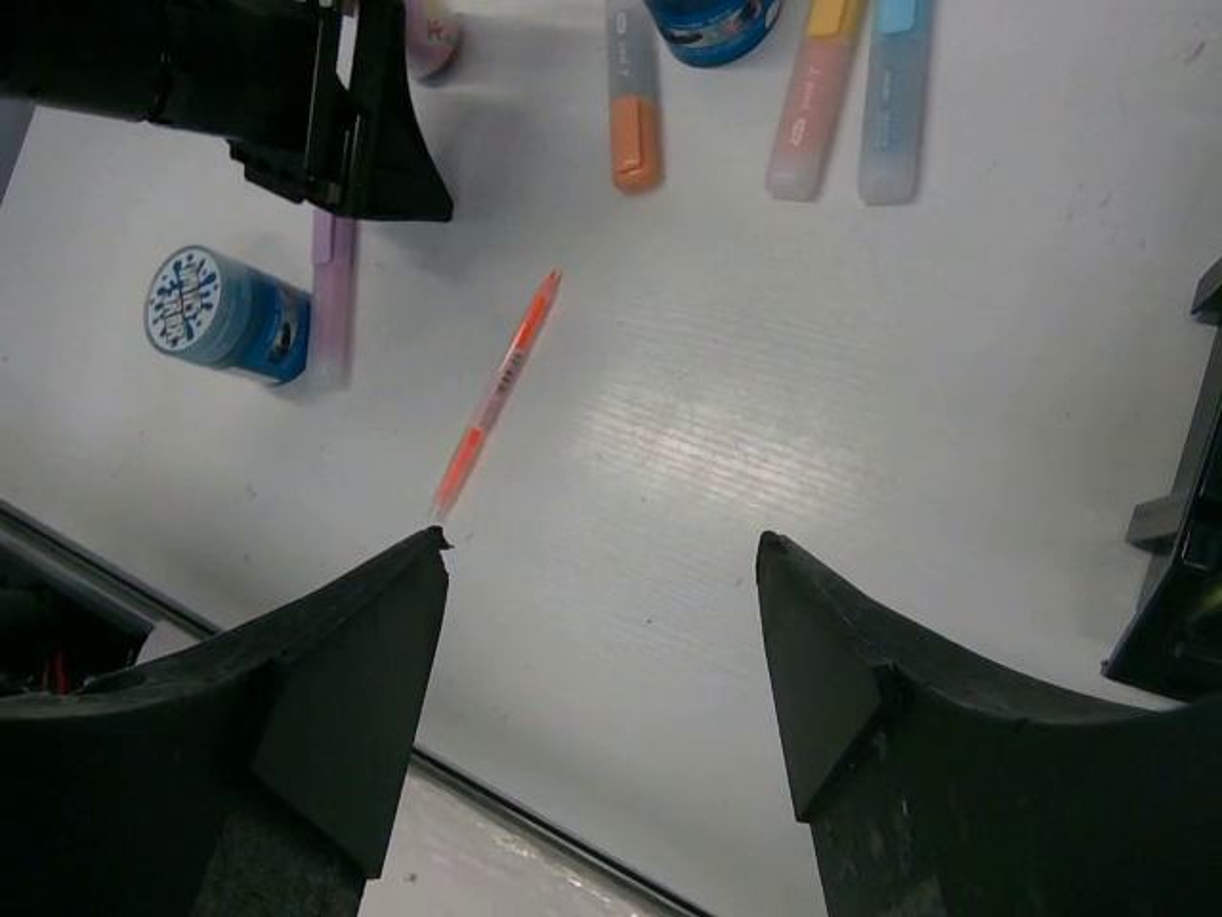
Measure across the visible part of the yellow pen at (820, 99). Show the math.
Real size: about 2.5 cm
Edges: (789, 91), (841, 105)
Apparent size = sqrt((841 - 789)^2 + (105 - 91)^2) = 54 px
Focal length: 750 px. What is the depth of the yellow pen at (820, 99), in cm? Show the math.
Distance = focal length * real size / apparent size = 750 * 2.5 / 54 = 34.7 cm
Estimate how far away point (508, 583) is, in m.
0.378
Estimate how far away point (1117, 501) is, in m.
0.280
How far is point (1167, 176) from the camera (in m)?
0.291
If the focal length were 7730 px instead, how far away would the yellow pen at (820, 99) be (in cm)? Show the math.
Distance = focal length * real size / apparent size = 7730 * 2.5 / 54 = 357.9 cm
